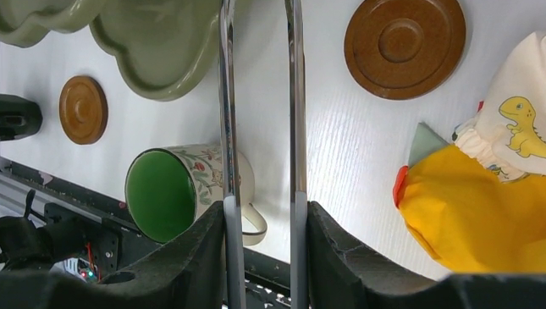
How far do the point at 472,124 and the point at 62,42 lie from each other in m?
0.618

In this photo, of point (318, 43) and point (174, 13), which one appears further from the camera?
point (174, 13)

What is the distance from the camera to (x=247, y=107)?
1.456 ft

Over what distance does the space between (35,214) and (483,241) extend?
72.2cm

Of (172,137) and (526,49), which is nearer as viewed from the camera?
(526,49)

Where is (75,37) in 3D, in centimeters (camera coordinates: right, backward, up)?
(-31.6, -58.6, 18.7)

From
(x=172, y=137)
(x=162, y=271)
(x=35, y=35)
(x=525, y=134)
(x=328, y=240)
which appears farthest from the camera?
(x=172, y=137)

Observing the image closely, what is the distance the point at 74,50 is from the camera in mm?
591

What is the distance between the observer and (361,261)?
84mm

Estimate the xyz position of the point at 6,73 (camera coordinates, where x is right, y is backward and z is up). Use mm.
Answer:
(-509, -693, 155)

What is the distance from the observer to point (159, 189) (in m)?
0.419

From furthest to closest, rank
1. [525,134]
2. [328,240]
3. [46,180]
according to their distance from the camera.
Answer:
[46,180], [525,134], [328,240]

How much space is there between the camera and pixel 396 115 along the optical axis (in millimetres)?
362

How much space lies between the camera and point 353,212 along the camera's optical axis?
1.274 feet

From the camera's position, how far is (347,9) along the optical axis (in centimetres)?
37.7

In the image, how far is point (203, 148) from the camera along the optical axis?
404 mm

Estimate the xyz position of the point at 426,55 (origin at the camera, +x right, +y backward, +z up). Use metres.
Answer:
(0.140, -0.338, 0.090)

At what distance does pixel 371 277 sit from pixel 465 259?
0.233 meters

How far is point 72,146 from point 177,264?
2.037 ft

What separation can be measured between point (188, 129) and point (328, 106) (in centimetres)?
19.7

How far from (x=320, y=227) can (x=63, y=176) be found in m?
0.648

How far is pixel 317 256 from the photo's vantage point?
0.336ft

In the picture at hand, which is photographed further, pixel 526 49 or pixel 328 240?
pixel 526 49
